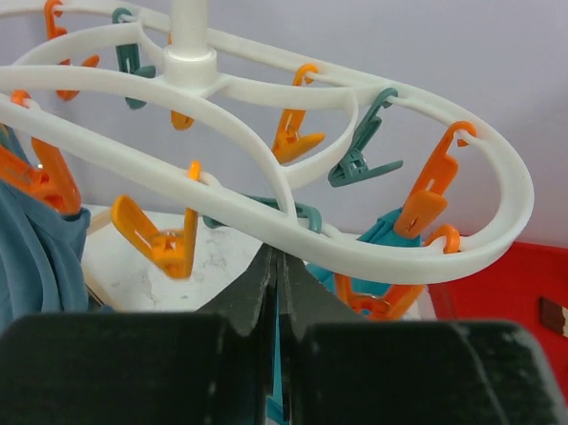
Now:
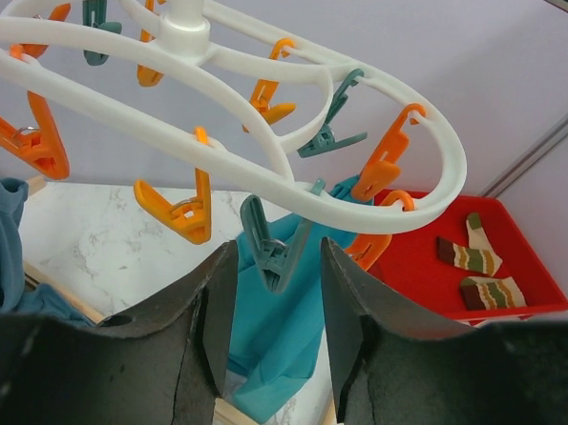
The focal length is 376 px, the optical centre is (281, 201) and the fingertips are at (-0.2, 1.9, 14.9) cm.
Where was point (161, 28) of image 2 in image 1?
[165, 62]
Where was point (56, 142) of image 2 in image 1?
[64, 180]
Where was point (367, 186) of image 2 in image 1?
[410, 220]
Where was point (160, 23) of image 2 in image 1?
[164, 57]
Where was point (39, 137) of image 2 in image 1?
[47, 175]
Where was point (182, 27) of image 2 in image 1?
[184, 58]
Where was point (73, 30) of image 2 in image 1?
[78, 73]
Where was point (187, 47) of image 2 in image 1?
[190, 78]
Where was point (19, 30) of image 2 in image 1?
[24, 76]
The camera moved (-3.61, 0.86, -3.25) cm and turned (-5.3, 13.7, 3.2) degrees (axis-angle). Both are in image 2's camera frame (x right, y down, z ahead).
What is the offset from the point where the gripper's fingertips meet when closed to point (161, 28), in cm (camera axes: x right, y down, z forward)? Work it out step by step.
Same point in image 1: (165, 62)
Lens distortion: small
Corrected for the turn = (165, 62) rotated by (5.3, -13.7, -3.2) degrees = (38, 12)
Shift in x = 38 - 161 = -123 px
Pixels from centre = 38 - 281 = -243 px
Depth = (focal length × move right - pixels from centre × move ahead) / shift = (376 × (-3.61) - (-243) × (-3.25)) / (-123) = (-1357.36 - 789.75) / (-123) = -2147.11 / (-123) = 17.5 cm
Right of the camera = (x - centre x) × depth / focal length = (161 - 281) × 17.5 / 376 = -5.6 cm
Down from the camera = (y - centre y) × depth / focal length = (28 - 201) × 17.5 / 376 = -8.1 cm
Offset = (right, down, depth) - fingertips = (-5.6, -8.1, 17.5) - (-0.2, 1.9, 14.9) = (-5.4, -10.0, 2.6) cm
Would the fingertips close on that exact spot? no
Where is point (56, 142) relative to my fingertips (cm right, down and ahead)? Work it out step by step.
Same point in image 1: (64, 180)
Lens distortion: small
Corrected for the turn = (64, 180) rotated by (5.3, -13.7, -3.2) degrees = (-83, 155)
Shift in x = -83 - 56 = -139 px
Pixels from centre = -83 - 281 = -364 px
Depth = (focal length × move right - pixels from centre × move ahead) / shift = (376 × (-3.61) - (-364) × (-3.25)) / (-139) = (-1357.36 - 1183) / (-139) = -2540.36 / (-139) = 18.3 cm
Right of the camera ≈ -11.1 cm
Down from the camera ≈ -2.9 cm
Offset = (right, down, depth) - fingertips = (-11.1, -2.9, 18.3) - (-0.2, 1.9, 14.9) = (-10.9, -4.8, 3.4) cm
Would the fingertips close on that exact spot? no
